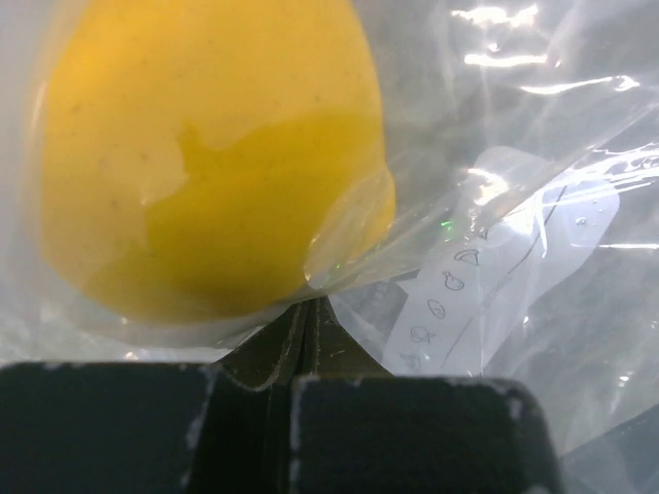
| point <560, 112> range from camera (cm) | 14 |
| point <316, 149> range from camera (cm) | 12 |
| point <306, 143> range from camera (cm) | 12 |
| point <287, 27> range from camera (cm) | 11 |
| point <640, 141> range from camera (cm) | 15 |
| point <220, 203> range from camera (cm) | 12 |
